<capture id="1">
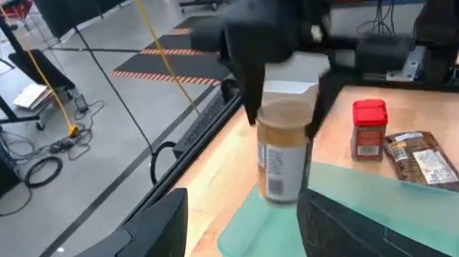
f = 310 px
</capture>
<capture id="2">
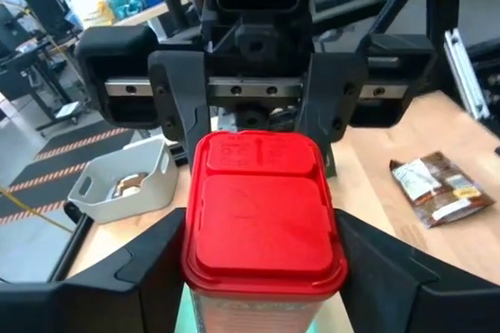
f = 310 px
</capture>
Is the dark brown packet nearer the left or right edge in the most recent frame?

right

